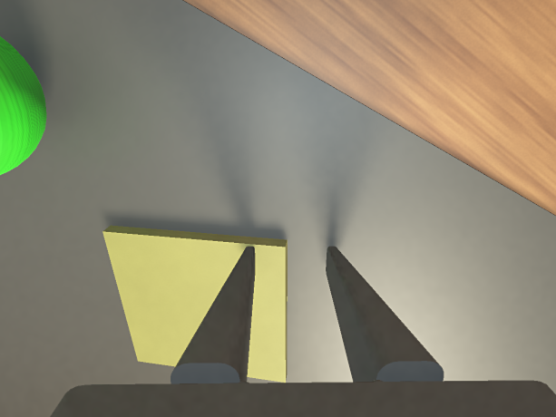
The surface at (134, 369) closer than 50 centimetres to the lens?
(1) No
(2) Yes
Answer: 2
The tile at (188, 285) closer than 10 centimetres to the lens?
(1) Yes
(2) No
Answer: 2
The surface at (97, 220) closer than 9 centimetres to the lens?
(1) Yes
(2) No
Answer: 2
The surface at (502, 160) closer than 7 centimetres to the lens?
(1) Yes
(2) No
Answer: 2
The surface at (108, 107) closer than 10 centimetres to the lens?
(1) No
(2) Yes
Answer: 1
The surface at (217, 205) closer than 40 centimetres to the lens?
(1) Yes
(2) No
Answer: 1
